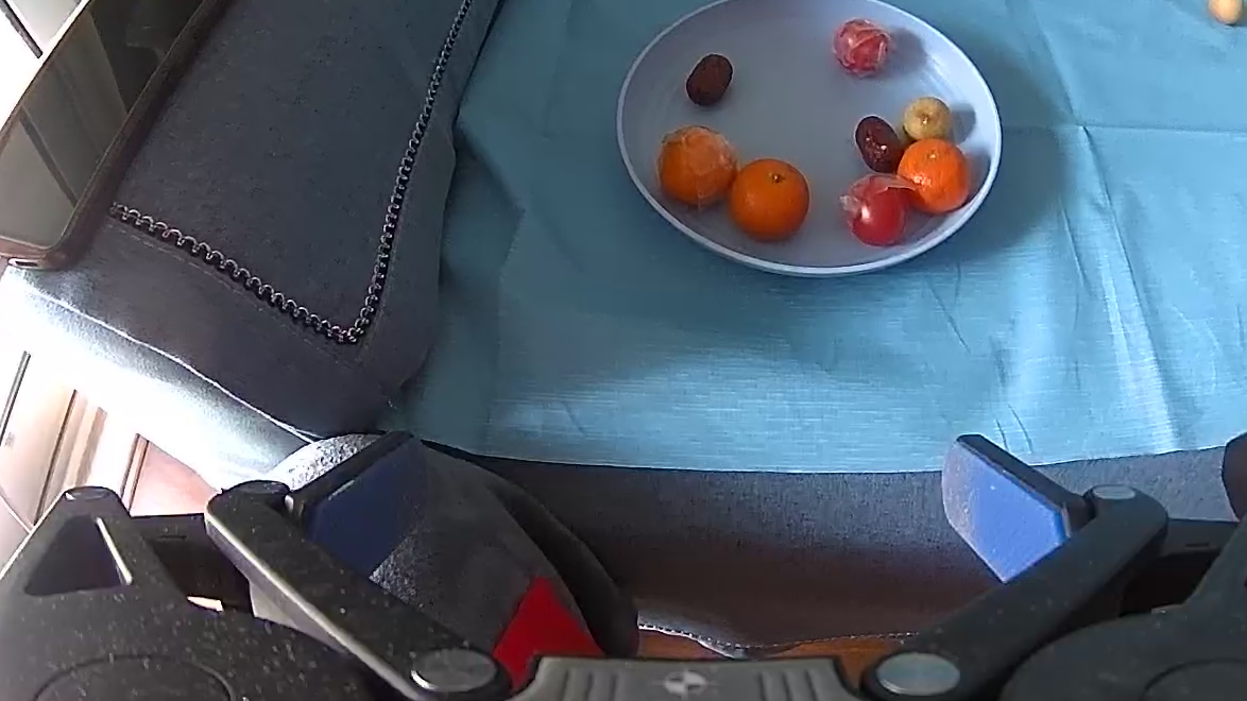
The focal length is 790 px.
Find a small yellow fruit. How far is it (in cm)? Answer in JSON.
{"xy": [1224, 2], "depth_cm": 44.3}
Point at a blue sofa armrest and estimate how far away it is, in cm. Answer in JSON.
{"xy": [262, 266], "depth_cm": 26.4}
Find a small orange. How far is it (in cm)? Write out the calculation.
Location: (769, 194)
Opposite edges: (761, 239), (777, 159)
Size in pixels = sqrt((777 - 761)^2 + (239 - 159)^2) = 82 px
Actual size: about 3.8 cm
Depth = focal length * actual size / size in pixels = 790 * 3.8 / 82 = 36.6 cm
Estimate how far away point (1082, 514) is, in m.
0.093
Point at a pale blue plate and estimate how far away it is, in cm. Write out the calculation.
Location: (793, 107)
Opposite edges: (618, 132), (1000, 132)
Size in pixels = 1000 - 618 = 382 px
Actual size: about 19.6 cm
Depth = focal length * actual size / size in pixels = 790 * 19.6 / 382 = 40.5 cm
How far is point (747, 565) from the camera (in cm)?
30.4
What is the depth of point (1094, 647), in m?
0.059
